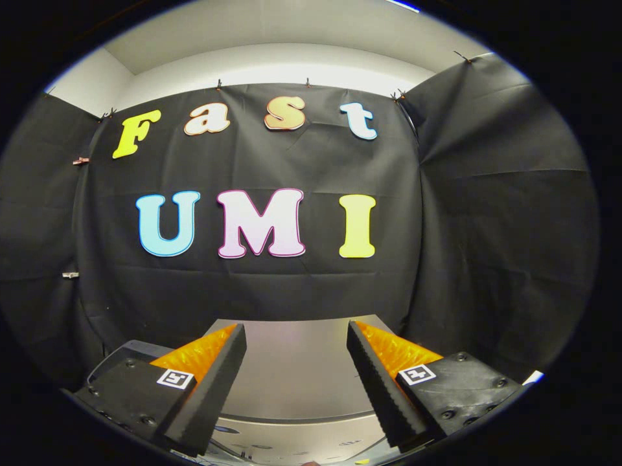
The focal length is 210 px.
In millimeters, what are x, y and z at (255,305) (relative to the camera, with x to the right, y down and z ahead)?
(-233, 357, 835)

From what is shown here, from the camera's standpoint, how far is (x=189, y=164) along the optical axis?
0.80 meters

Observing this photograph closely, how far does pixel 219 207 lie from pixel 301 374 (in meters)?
0.78

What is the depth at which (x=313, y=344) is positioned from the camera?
1.146 feet

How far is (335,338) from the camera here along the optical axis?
0.37 meters

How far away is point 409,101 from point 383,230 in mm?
937

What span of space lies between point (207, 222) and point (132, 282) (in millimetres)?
525

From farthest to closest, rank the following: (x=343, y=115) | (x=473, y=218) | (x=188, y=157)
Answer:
(x=343, y=115)
(x=188, y=157)
(x=473, y=218)

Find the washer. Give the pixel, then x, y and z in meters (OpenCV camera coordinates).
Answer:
(291, 369), at (-0.026, 0.242, 0.264)

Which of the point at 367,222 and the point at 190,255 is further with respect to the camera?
the point at 367,222

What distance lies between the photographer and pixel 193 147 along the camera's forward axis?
803 millimetres

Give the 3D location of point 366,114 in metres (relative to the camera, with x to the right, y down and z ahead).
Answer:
(0.316, -0.749, 0.967)

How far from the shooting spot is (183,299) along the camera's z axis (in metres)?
0.77

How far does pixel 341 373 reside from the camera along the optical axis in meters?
0.25

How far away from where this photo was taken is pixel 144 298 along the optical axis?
72.1 cm

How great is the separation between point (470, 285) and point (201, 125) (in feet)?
4.85

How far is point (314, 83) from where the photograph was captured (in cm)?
93.9

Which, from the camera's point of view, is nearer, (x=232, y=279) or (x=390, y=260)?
(x=232, y=279)
